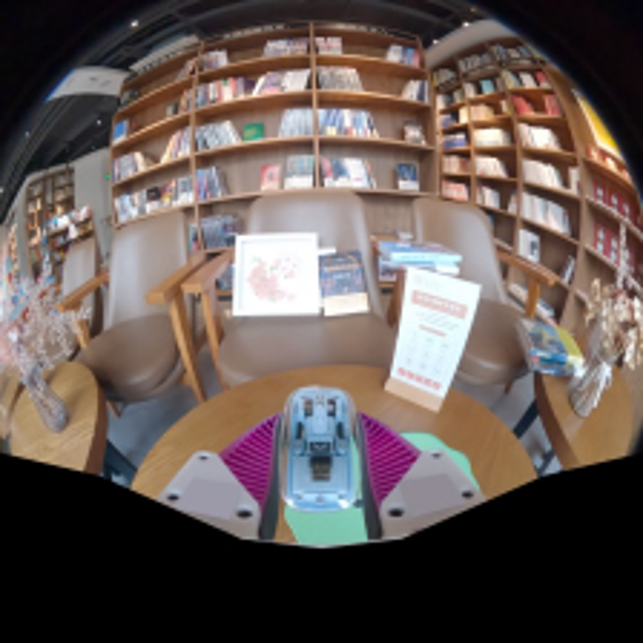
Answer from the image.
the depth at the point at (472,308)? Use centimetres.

About 28.3 centimetres from the camera.

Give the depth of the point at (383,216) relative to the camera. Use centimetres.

That's 192.6 centimetres.

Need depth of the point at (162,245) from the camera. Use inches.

It's roughly 33.4 inches from the lens.

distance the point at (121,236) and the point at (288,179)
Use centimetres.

That's roughly 113.5 centimetres.

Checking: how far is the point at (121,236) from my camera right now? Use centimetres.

81.9 centimetres.

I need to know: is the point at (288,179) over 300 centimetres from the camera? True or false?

False

